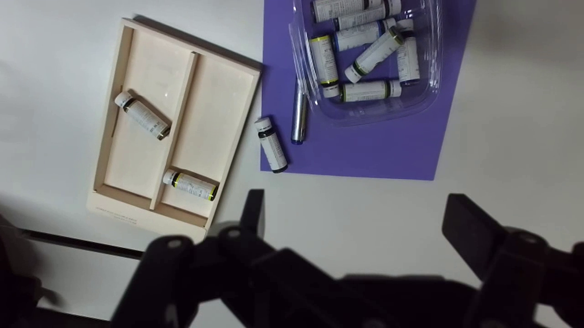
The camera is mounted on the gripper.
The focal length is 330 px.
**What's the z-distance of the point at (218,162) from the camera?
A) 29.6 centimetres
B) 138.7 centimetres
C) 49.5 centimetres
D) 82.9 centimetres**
C

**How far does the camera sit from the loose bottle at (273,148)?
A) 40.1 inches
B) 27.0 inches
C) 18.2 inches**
C

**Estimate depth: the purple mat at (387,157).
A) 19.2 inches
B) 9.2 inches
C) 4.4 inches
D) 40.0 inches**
A

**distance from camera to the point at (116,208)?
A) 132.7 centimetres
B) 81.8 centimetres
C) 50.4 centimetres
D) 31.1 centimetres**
C

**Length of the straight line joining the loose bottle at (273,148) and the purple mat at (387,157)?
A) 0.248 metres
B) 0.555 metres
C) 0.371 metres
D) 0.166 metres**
D

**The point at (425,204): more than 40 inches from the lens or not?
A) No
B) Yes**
A

